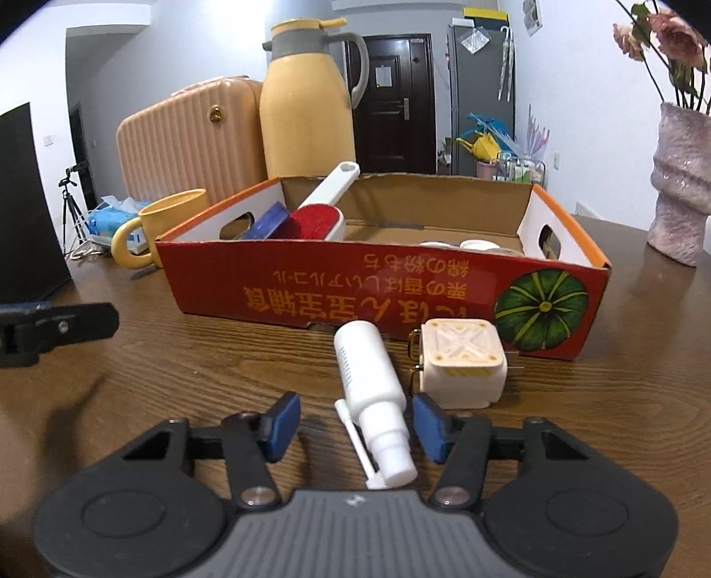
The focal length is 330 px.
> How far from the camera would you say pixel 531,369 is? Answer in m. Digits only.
0.187
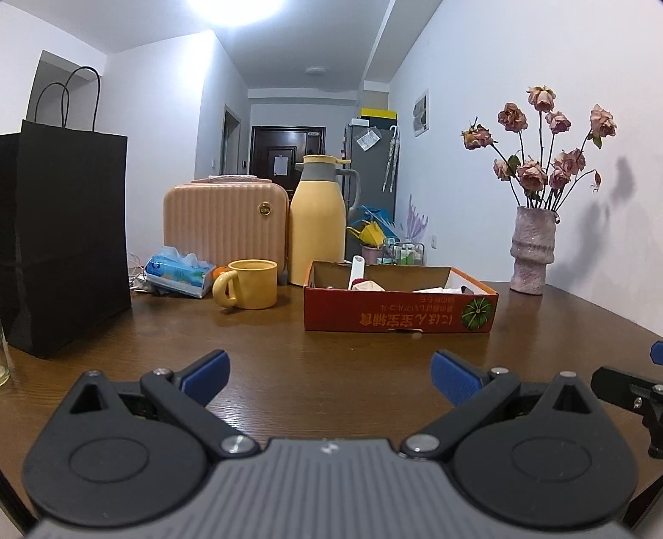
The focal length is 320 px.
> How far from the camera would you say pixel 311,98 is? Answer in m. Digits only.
4.375
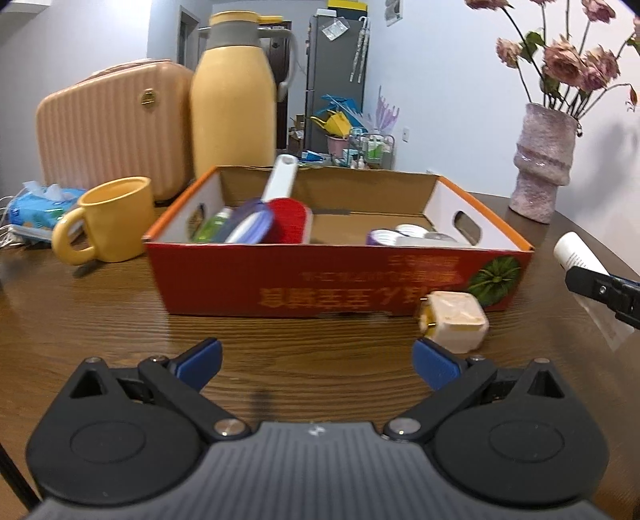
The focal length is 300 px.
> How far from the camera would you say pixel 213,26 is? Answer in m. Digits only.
0.320
